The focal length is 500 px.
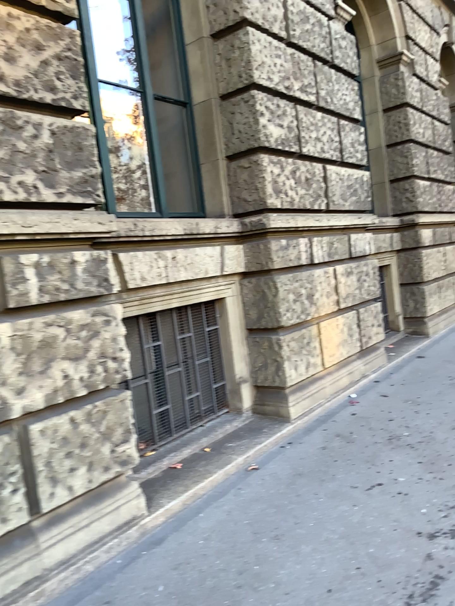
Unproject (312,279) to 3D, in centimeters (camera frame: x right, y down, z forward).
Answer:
(81, -16, 470)

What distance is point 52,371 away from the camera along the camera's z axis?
253cm

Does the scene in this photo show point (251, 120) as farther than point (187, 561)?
Yes

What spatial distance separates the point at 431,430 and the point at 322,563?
1821 millimetres

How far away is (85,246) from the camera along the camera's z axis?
281 centimetres

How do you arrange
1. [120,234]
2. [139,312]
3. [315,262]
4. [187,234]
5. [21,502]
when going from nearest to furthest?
[21,502], [120,234], [139,312], [187,234], [315,262]

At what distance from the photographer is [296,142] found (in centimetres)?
463

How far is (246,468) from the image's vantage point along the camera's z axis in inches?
139

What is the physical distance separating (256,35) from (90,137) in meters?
2.21

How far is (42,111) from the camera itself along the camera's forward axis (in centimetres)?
257

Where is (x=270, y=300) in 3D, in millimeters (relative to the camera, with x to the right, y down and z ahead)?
(376, 37, 4316)

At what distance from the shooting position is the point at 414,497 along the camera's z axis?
297 centimetres

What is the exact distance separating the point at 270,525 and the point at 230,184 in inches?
106

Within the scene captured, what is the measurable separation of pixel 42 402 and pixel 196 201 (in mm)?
2507

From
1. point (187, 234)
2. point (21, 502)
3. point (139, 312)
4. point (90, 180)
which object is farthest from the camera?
point (187, 234)

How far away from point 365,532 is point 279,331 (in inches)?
78.0

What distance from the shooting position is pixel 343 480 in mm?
3262

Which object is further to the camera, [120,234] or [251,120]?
[251,120]

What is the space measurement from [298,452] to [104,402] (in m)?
1.67

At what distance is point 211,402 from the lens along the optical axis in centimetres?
428

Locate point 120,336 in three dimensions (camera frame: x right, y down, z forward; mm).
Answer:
(-607, 229, 2885)

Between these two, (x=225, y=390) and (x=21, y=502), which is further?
(x=225, y=390)

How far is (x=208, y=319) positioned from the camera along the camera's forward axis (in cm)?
425
